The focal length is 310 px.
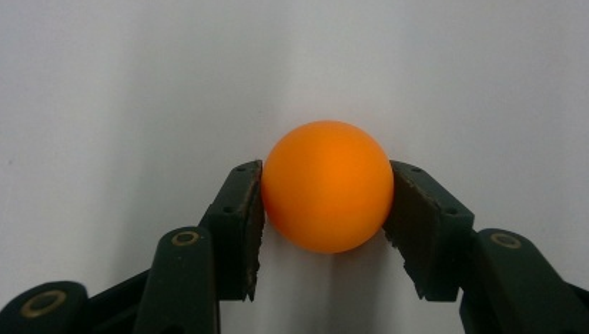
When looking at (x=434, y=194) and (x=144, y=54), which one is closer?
(x=434, y=194)

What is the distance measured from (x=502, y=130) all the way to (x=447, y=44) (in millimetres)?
41

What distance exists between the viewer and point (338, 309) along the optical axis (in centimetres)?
11.5

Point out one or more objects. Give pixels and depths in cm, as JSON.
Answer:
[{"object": "orange ball", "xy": [327, 187], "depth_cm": 7.2}]

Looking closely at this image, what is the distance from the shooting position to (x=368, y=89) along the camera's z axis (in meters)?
0.125

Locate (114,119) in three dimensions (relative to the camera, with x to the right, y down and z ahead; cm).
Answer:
(-7.6, -2.0, 13.2)

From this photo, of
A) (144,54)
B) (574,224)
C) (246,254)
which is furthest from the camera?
(144,54)

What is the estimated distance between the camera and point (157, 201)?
12.5 centimetres

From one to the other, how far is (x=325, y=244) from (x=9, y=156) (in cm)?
14.3

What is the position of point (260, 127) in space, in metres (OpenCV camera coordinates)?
(-0.014, -0.016, 0.126)

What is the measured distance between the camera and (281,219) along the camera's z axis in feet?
0.258

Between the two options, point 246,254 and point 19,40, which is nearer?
point 246,254

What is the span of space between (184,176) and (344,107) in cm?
7.0

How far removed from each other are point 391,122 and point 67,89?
0.139m

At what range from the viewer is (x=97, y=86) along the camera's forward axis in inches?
5.28

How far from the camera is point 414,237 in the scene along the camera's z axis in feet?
0.250

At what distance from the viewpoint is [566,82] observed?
120 mm

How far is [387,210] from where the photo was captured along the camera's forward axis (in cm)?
8.0
